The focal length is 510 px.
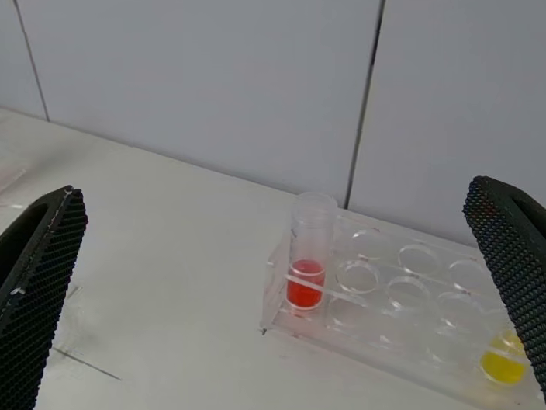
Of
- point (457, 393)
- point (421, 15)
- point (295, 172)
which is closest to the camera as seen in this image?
point (457, 393)

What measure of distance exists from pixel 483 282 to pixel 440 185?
99mm

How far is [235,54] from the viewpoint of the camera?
480mm

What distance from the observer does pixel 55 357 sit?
373 mm

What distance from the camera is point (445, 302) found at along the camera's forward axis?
0.394 m

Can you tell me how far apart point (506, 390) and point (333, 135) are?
260mm

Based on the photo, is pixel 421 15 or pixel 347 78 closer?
pixel 421 15

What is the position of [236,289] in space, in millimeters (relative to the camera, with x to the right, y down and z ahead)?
(-32, 73, 436)

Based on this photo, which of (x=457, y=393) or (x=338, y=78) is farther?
(x=338, y=78)

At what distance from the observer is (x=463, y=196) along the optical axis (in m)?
0.478

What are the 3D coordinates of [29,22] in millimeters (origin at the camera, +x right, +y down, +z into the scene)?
(-276, -206, 555)

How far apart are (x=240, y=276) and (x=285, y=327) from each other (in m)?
0.070

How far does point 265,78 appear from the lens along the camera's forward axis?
1.589ft

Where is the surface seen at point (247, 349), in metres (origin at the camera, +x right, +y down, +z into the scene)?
(-0.021, 0.113, 0.390)

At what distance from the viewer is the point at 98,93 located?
0.581 meters

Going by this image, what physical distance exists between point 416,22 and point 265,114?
167 millimetres

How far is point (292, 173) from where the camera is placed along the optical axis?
540 mm

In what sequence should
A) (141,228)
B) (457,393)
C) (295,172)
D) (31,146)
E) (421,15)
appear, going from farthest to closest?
(31,146) → (295,172) → (141,228) → (421,15) → (457,393)

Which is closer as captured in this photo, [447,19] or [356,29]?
[447,19]

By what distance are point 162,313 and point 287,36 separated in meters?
0.262

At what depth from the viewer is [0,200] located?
516 mm

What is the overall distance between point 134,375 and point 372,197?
28.6 cm

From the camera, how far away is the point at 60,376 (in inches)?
14.17
